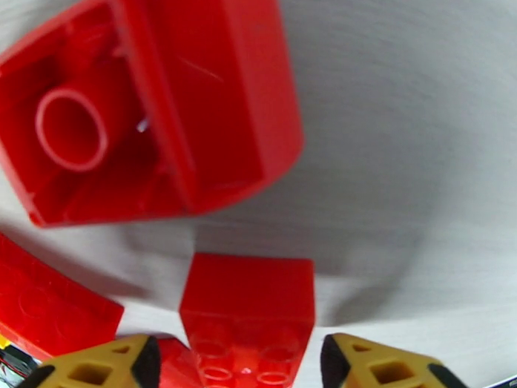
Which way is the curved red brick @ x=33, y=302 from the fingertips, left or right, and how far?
left 7.5 centimetres

